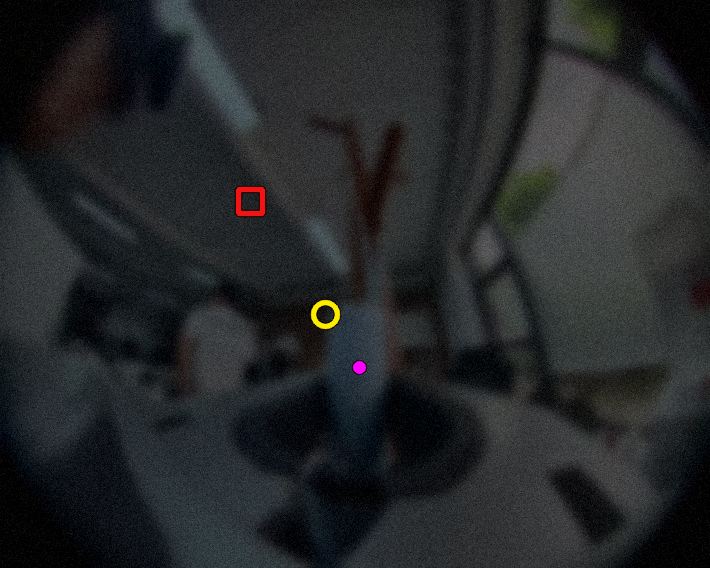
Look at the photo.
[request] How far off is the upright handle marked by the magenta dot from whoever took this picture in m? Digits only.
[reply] 0.08
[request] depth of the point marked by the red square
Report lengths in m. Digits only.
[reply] 1.70
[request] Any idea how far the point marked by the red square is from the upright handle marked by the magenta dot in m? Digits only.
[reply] 2.36
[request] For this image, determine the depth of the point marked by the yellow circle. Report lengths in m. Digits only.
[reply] 3.82
